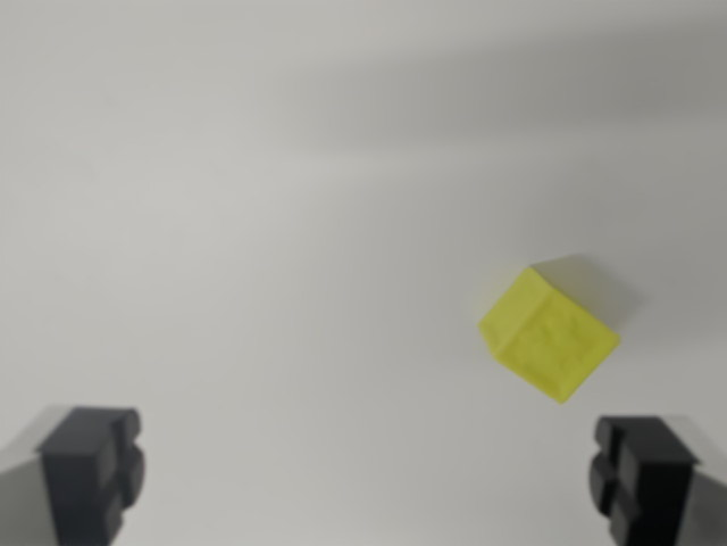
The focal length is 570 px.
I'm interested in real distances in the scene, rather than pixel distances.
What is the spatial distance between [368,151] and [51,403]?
29.3cm

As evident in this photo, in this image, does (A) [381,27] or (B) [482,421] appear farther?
(B) [482,421]

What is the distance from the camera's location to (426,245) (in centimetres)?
38.4

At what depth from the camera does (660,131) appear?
1.184 ft

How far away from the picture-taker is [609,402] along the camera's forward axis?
1.349 ft

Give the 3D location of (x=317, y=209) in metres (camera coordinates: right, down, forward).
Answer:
(-0.037, -0.043, 0.379)

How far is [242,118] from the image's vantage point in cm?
36.4

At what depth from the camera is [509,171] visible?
37.0 centimetres

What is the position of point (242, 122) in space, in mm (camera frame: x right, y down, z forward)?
(-82, -96, 365)

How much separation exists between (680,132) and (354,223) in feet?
0.695

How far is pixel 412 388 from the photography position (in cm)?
41.2

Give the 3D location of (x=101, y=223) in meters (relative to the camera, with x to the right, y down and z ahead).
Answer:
(-0.180, -0.034, 0.384)

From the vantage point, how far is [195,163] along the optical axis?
372 mm

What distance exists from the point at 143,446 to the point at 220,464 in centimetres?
5.8

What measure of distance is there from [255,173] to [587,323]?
0.227 metres

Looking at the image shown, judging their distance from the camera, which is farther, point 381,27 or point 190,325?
point 190,325

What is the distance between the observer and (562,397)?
1.157ft

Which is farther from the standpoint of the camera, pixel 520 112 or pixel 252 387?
pixel 252 387

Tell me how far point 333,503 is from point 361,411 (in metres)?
0.081

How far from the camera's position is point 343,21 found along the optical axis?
1.140 ft
